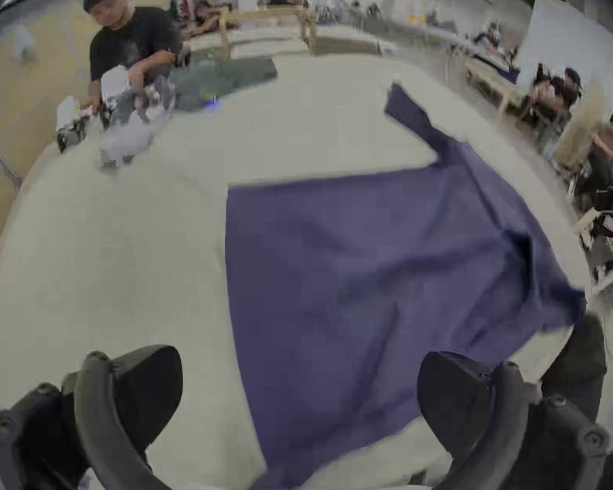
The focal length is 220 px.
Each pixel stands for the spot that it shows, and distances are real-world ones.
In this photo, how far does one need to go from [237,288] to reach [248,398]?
0.134m

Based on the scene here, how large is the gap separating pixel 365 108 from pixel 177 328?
66.2cm

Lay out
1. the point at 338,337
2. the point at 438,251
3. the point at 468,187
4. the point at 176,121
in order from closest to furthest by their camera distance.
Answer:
the point at 338,337
the point at 438,251
the point at 468,187
the point at 176,121

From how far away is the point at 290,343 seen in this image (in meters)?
0.238

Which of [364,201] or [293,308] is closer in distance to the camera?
[293,308]

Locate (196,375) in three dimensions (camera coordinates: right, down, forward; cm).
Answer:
(-12.8, 15.3, 21.2)

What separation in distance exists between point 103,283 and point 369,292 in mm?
412

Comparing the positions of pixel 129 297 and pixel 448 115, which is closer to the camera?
pixel 129 297

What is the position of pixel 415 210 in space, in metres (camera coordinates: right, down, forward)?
(0.181, -0.058, 0.344)

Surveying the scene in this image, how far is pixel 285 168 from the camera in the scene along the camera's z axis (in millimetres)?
390

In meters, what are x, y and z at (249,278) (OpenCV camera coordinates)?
(-0.072, 0.043, 0.277)

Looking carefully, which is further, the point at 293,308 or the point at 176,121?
the point at 176,121

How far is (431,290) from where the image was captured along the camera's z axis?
274mm

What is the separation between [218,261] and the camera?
0.291m

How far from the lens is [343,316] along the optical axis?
0.258 m

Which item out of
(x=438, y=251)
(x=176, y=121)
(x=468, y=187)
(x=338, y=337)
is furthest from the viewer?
(x=176, y=121)

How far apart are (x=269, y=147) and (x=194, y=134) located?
217 millimetres

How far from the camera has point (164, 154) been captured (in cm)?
42.8

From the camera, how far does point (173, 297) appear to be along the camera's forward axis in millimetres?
261

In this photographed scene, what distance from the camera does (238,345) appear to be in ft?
0.772

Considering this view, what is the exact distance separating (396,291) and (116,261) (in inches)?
17.06

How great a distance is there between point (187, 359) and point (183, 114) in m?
0.649

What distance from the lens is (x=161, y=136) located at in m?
0.470
